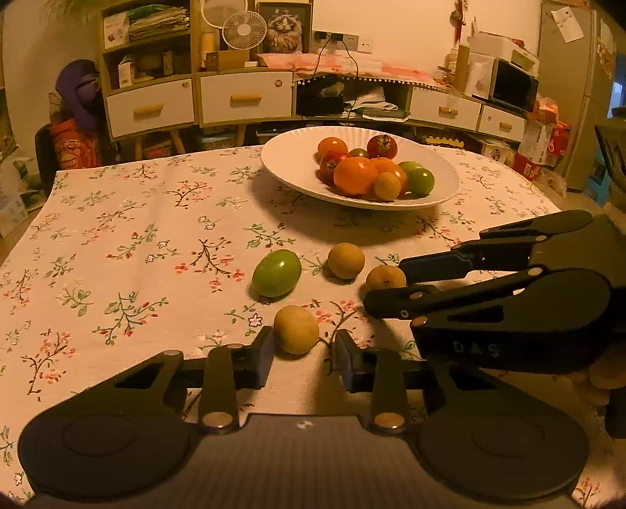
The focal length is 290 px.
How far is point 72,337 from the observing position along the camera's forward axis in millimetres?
152

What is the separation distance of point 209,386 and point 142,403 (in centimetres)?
2.1

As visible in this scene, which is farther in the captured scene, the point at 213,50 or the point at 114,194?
the point at 213,50

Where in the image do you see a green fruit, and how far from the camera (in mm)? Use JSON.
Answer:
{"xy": [276, 273], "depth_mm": 185}

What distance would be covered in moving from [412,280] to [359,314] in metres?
0.044

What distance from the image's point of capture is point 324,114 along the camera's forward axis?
1105 millimetres

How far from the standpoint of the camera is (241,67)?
0.932 meters

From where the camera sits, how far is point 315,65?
0.972 m

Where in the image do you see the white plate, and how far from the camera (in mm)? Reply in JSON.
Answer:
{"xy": [289, 156], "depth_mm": 308}

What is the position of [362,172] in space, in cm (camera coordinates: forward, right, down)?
(25.6, 5.4, -8.9)

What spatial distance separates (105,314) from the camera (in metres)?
0.170

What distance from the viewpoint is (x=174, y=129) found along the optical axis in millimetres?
1022

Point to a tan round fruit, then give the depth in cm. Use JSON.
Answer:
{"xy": [295, 330], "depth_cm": 15.4}

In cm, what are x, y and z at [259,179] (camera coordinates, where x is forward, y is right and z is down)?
(31.9, -5.0, -10.1)

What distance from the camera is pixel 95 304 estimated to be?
17.5cm

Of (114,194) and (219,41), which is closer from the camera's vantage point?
(114,194)

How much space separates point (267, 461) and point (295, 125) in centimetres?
128.7

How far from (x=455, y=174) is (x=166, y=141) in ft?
3.849

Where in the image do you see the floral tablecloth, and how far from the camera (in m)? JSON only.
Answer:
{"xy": [117, 234], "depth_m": 0.235}

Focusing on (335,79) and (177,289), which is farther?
(335,79)

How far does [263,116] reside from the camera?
1.067 metres
